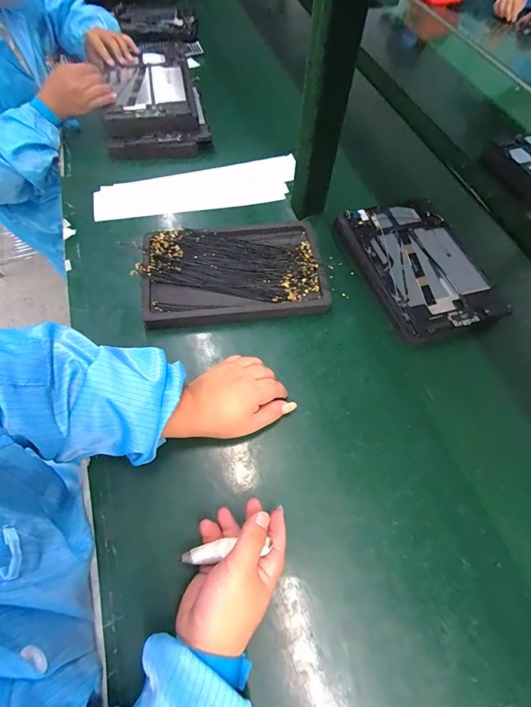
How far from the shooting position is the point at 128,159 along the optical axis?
0.610 meters

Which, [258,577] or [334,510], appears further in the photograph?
[334,510]

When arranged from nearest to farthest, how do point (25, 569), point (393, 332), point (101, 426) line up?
1. point (25, 569)
2. point (101, 426)
3. point (393, 332)

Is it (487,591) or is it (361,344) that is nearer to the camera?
(487,591)

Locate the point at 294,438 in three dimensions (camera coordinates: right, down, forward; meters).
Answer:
(0.033, 0.097, 0.396)

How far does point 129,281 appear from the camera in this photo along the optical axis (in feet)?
1.536

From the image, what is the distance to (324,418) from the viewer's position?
409 millimetres

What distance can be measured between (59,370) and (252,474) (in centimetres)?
21.3

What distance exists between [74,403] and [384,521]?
0.321 meters

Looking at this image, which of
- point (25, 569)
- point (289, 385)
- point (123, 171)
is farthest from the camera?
point (123, 171)

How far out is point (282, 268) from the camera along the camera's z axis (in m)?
0.492

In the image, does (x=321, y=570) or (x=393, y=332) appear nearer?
(x=321, y=570)

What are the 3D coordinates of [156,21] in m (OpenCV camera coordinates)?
(-0.254, -0.775, 0.815)

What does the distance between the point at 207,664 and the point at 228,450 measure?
0.586ft

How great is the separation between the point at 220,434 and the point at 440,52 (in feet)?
6.399

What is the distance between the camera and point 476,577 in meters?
0.339

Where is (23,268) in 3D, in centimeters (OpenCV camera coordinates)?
(-94.6, -33.2, 137.0)

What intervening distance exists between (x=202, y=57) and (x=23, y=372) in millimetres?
850

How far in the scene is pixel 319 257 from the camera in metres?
0.496

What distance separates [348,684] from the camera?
29.7 cm

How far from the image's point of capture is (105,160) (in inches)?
24.01

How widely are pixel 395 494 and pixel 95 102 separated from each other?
0.746 m

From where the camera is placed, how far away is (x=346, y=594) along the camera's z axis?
1.074ft
